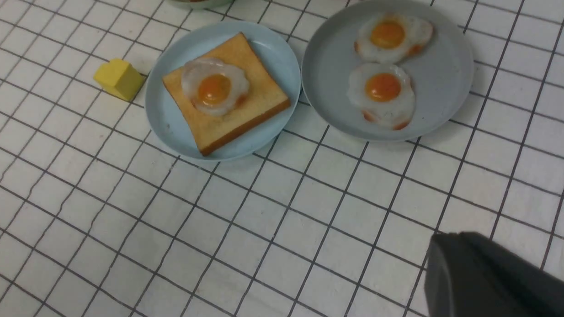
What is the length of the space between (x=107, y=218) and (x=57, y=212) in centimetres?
6.4

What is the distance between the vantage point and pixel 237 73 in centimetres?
48.3

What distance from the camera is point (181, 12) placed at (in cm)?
57.0

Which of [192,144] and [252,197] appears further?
[192,144]

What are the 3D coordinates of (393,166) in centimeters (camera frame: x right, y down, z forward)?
(11.8, 0.9, 43.5)

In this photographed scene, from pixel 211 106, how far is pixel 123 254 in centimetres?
18.7

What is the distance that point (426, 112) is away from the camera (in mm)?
450

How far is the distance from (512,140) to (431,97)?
0.092 metres

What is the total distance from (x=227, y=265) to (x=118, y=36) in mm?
354

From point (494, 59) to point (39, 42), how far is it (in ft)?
1.950

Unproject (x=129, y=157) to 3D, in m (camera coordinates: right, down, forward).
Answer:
(-0.180, -0.001, 0.495)

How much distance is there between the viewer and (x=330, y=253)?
1.353 feet

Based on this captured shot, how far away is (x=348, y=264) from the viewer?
1.330ft

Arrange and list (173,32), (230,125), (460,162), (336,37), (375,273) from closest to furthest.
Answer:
1. (375,273)
2. (460,162)
3. (230,125)
4. (336,37)
5. (173,32)

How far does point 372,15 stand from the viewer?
0.504 m

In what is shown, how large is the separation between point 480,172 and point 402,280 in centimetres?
13.6

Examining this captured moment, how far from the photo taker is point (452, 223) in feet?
1.322

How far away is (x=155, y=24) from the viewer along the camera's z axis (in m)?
0.569

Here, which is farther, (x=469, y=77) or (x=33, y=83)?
(x=33, y=83)

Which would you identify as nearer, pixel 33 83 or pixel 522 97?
pixel 522 97

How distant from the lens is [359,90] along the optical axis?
0.470m

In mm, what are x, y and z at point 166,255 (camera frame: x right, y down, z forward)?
(-122, 102, 441)

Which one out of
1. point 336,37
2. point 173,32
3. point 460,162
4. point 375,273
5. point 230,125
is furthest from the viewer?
point 173,32
